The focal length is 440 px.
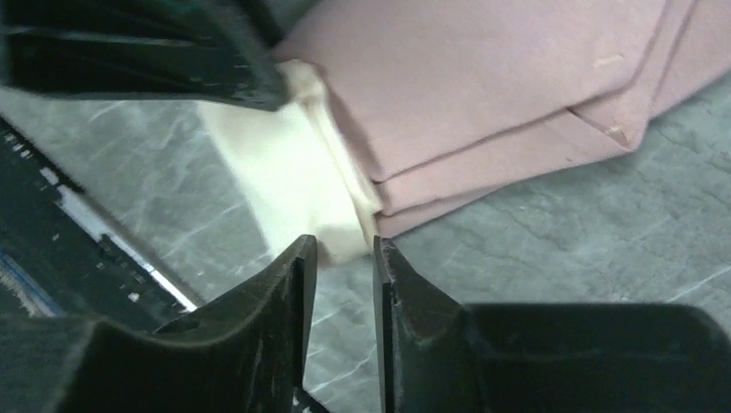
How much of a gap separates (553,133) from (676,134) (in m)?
0.04

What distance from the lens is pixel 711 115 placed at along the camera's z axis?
130mm

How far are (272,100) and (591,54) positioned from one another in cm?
10.0

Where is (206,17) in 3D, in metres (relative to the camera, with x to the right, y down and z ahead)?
(-0.042, -0.050, 0.113)

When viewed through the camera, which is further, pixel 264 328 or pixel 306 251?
pixel 306 251

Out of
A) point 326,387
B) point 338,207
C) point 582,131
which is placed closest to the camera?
point 582,131

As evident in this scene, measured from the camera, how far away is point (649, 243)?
14.1 cm

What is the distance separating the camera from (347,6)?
0.486 ft

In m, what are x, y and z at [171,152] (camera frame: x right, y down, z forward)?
(-0.085, -0.024, 0.191)

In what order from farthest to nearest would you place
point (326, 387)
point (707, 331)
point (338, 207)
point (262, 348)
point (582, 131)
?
point (326, 387) → point (338, 207) → point (582, 131) → point (262, 348) → point (707, 331)

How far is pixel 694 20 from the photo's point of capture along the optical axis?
0.392 feet

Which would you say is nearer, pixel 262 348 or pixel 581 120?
pixel 262 348

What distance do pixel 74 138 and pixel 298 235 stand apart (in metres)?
0.13

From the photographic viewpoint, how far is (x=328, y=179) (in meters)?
0.15

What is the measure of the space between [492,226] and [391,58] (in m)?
0.07

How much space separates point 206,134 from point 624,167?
15.8cm

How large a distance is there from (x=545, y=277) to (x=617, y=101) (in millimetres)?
62

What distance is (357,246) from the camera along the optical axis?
157 millimetres

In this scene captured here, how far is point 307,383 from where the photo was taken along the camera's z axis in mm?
190

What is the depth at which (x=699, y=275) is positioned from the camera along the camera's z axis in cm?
13.9

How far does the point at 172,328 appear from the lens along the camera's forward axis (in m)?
0.07

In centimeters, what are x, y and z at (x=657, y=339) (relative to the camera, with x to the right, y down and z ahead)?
(2.2, 1.0, 3.3)

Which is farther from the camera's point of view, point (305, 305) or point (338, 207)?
point (338, 207)
